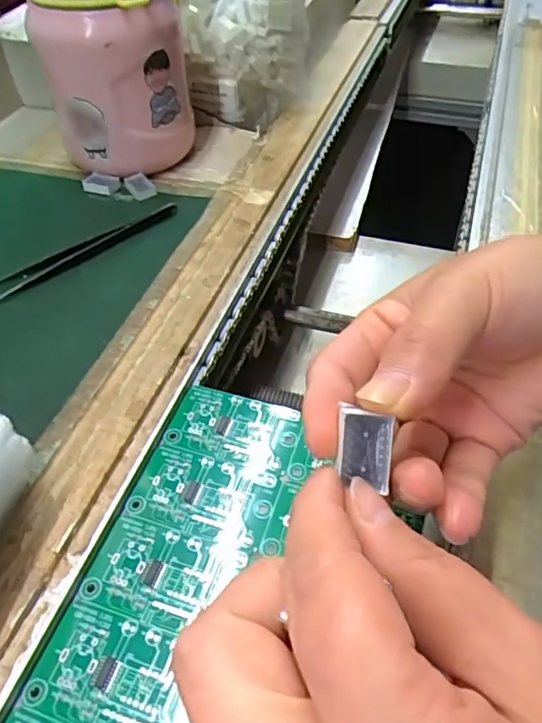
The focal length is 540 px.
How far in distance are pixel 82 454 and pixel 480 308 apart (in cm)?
18.0

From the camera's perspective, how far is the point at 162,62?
1.171 ft

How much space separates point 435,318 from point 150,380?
158mm

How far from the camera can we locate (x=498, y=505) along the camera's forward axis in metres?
0.223

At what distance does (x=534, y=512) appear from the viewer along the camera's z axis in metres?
0.221

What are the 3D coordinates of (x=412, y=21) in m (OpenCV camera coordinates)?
(0.238, -0.572, 0.889)

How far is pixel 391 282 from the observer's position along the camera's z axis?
498 millimetres

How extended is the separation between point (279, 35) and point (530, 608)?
1.409ft

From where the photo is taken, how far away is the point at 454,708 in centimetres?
9.2

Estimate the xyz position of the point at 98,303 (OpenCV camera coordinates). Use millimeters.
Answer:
(-100, -34, 317)

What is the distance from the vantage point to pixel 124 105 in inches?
14.17

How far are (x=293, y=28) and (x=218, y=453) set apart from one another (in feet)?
1.188

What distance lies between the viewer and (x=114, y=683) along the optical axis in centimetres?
19.9

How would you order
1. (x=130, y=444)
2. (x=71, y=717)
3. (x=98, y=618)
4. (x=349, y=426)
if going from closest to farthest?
(x=349, y=426) → (x=71, y=717) → (x=98, y=618) → (x=130, y=444)

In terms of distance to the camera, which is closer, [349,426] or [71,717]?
[349,426]

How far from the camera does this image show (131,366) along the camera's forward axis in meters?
0.282

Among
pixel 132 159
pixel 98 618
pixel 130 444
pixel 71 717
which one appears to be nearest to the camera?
pixel 71 717

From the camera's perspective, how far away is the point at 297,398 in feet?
1.201

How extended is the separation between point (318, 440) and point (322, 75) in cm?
46.2

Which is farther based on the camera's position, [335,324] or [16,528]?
[335,324]

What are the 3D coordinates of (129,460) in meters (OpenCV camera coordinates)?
(-0.065, 0.045, 0.253)

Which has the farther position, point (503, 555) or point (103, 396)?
point (103, 396)

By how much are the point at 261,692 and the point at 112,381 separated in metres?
0.192
